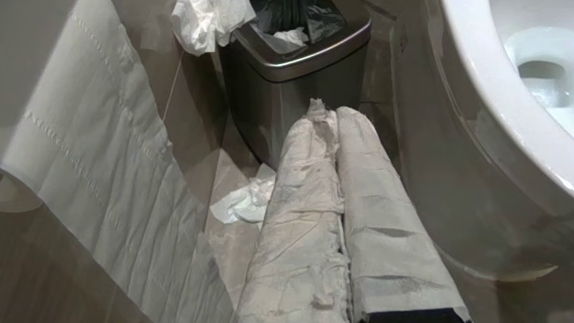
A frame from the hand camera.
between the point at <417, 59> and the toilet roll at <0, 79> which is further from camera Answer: the point at <417, 59>
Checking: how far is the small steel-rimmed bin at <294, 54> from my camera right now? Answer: 63.0 centimeters
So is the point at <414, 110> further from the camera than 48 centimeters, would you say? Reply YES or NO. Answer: YES
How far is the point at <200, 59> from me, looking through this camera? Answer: 75.6 centimeters
